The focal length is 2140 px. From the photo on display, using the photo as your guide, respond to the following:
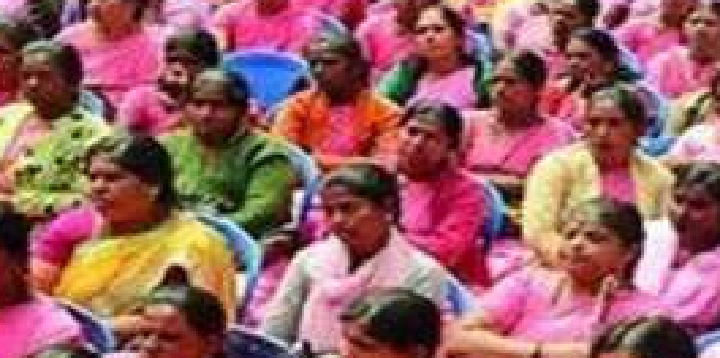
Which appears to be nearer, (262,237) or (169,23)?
(262,237)

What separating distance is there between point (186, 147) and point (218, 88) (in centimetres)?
15

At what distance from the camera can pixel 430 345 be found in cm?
280

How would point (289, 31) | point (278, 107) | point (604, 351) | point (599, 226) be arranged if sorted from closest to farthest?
point (604, 351), point (599, 226), point (278, 107), point (289, 31)

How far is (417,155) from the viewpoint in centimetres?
384

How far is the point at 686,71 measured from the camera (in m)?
5.17

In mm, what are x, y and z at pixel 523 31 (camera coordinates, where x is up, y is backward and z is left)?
(395, -5729, -435)

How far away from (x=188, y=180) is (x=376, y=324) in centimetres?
133

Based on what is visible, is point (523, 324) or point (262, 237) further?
point (262, 237)

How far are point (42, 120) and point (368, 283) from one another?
115cm

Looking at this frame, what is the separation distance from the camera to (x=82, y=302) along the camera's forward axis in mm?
3415

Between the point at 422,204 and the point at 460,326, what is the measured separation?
0.55 m

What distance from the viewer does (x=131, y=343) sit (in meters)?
3.22

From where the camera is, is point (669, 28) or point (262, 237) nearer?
point (262, 237)

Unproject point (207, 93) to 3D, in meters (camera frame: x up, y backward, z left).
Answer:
(0.16, -4.02, 0.29)

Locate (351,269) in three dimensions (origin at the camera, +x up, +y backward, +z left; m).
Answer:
(-0.14, -3.37, 0.01)

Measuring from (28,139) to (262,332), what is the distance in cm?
103

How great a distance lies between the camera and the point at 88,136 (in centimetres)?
415

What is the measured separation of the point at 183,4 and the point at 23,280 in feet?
8.94

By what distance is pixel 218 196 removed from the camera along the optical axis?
403 centimetres

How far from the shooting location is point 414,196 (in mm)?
3839

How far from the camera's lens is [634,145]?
3.98 meters

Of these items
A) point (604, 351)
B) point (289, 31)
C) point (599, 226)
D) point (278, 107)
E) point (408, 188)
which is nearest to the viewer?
point (604, 351)
